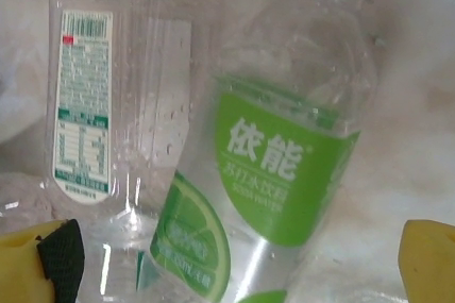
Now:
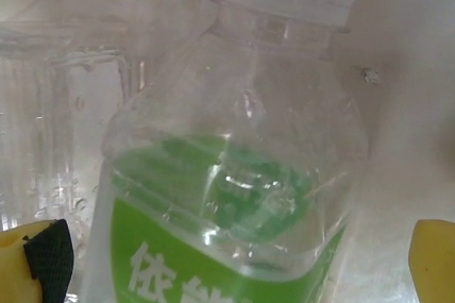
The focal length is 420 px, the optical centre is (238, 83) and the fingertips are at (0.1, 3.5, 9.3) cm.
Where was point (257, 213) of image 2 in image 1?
[319, 92]
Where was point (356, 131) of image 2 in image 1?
[372, 66]
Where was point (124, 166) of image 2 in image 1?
[229, 71]
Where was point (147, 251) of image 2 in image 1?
[243, 123]
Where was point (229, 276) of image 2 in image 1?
[300, 132]
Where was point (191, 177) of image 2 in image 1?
[277, 73]
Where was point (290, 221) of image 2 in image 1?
[338, 101]
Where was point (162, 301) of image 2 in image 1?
[252, 154]
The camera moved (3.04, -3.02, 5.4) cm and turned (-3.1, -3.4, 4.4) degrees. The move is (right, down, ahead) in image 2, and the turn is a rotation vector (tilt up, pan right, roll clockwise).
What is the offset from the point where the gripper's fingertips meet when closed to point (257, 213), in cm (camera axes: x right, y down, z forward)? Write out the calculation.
In image 1: (319, 92)
Lens distortion: small
Corrected for the turn = (319, 92) rotated by (3.1, 3.4, -4.4) degrees = (345, 62)
Parallax in y = 62 - 213 = -151 px
Pixels from centre = 62 - 83 = -21 px
Depth = (focal length * move down - pixels from centre * move ahead) / parallax = (420 * (-3.02) - (-21) * 5.4) / (-151) = (-1268.4 - (-113.4)) / (-151) = -1155 / (-151) = 7.6 cm
Right of the camera = (x - centre x) * depth / focal length = (257 - 238) * 7.6 / 420 = 0.3 cm
Down from the camera = (y - centre y) * depth / focal length = (213 - 83) * 7.6 / 420 = 2.4 cm
From the fingertips = (right, down, depth) - fingertips = (0.3, 2.4, 7.6) - (0.1, 3.5, 9.3) = (0.2, -1.1, -1.7) cm
Between the fingers? maybe
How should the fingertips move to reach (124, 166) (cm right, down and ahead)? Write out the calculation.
In image 1: (229, 71)
Lens distortion: small
Corrected for the turn = (229, 71) rotated by (3.1, 3.4, -4.4) degrees = (252, 48)
Parallax in x = 252 - 124 = 128 px
Pixels from centre = 252 - 238 = 14 px
Depth = (focal length * move right - pixels from centre * move ahead) / parallax = (420 * 3.04 - 14 * 5.4) / 128 = (1276.8 - 75.6) / 128 = 1201.2 / 128 = 9.4 cm
Right of the camera = (x - centre x) * depth / focal length = (124 - 238) * 9.4 / 420 = -2.6 cm
Down from the camera = (y - centre y) * depth / focal length = (166 - 83) * 9.4 / 420 = 1.9 cm
From the fingertips = (right, down, depth) - fingertips = (-2.6, 1.9, 9.4) - (0.1, 3.5, 9.3) = (-2.7, -1.6, 0.1) cm
Between the fingers? maybe
